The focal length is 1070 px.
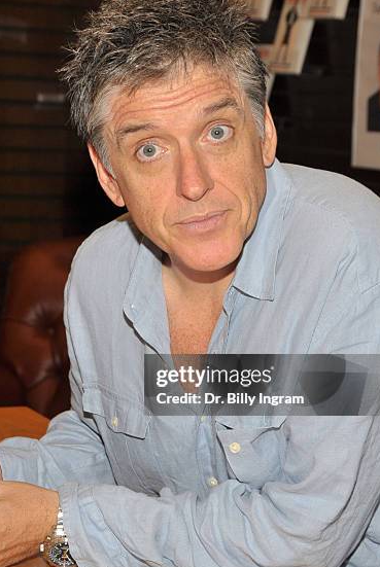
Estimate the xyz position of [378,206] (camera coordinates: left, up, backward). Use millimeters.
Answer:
(-330, 135, -1876)

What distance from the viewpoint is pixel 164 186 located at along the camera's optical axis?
6.08 feet

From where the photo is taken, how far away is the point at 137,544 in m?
1.71

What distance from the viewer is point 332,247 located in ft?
5.86

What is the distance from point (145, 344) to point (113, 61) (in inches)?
22.2

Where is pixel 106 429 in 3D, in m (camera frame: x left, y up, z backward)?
(0.16, -0.29, -2.10)

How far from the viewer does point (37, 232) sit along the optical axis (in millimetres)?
4676

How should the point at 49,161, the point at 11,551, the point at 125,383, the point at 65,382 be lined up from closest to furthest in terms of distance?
the point at 11,551
the point at 125,383
the point at 65,382
the point at 49,161

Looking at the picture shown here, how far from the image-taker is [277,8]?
3811 millimetres

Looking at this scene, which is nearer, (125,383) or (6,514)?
(6,514)

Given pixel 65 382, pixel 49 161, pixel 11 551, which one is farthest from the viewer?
pixel 49 161

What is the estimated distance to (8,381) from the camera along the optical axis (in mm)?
3602

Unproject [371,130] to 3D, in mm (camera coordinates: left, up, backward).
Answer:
(-548, 464, -3236)

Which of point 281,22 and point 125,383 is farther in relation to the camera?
point 281,22

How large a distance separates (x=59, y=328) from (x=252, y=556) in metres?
2.09

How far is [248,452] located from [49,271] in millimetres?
1967

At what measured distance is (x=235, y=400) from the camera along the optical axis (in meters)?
1.89

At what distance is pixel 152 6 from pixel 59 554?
92cm

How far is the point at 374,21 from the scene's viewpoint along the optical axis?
3.20m

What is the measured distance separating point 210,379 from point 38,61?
9.42 ft

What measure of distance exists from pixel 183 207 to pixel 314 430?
434mm

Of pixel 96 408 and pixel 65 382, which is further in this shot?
pixel 65 382

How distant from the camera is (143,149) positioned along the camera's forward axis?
1855mm
